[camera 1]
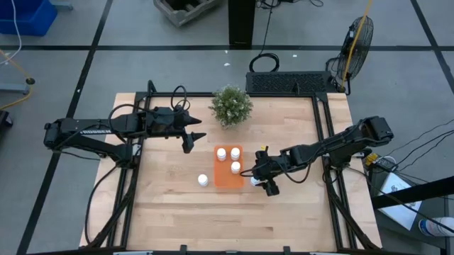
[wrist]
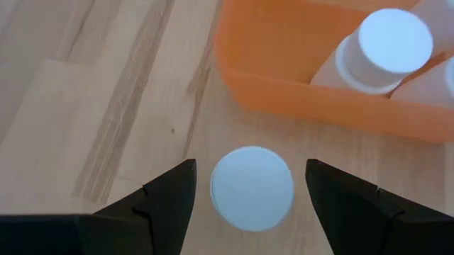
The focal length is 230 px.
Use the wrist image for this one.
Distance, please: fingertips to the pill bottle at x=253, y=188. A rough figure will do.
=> 11 millimeters
